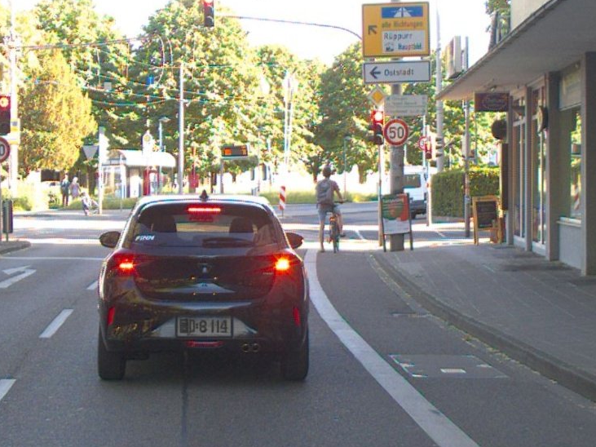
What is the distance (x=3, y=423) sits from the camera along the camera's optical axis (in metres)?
8.63

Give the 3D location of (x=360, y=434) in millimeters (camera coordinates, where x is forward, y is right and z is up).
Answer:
(8504, 402, -1290)

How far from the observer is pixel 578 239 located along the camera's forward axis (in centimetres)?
2162

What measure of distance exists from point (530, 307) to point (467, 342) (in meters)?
2.03

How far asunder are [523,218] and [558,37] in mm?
10818

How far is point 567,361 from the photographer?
11187 mm

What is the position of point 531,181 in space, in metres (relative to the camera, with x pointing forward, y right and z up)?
(26.26, 4.64, 0.79)

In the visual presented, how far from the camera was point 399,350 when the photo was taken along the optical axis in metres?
12.9

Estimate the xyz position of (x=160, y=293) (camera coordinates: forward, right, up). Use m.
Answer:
(9.83, -1.03, -0.50)

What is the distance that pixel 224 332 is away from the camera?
388 inches

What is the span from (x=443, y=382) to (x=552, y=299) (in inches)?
229

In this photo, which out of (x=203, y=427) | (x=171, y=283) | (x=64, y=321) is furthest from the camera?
(x=64, y=321)

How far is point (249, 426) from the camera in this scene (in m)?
8.66

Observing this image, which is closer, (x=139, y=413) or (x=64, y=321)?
(x=139, y=413)

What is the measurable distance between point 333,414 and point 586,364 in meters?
2.71

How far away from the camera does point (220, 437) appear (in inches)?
325

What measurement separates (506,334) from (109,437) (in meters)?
5.84

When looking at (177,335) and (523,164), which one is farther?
(523,164)

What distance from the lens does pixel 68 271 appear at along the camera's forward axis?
23.6 meters

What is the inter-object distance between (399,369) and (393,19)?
19117mm

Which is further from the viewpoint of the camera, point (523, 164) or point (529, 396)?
point (523, 164)

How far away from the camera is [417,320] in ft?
52.6

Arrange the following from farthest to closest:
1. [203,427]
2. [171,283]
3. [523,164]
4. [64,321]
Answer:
1. [523,164]
2. [64,321]
3. [171,283]
4. [203,427]
